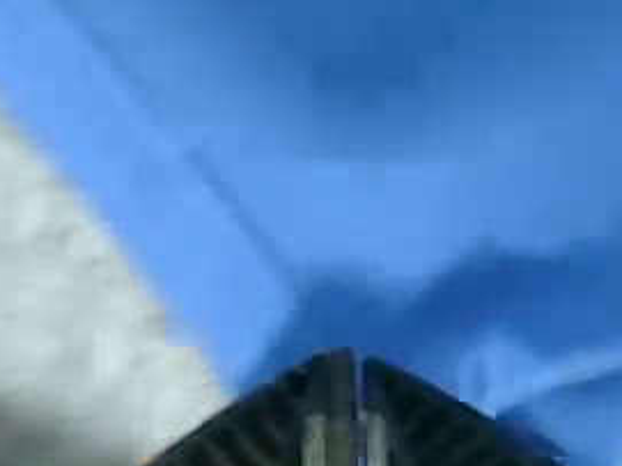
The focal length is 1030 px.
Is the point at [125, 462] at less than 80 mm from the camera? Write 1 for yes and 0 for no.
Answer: 0
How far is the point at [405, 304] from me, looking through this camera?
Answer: 162 mm
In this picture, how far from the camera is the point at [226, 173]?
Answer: 163 mm
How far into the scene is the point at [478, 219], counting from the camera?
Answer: 157 mm
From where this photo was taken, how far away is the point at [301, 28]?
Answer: 153 mm
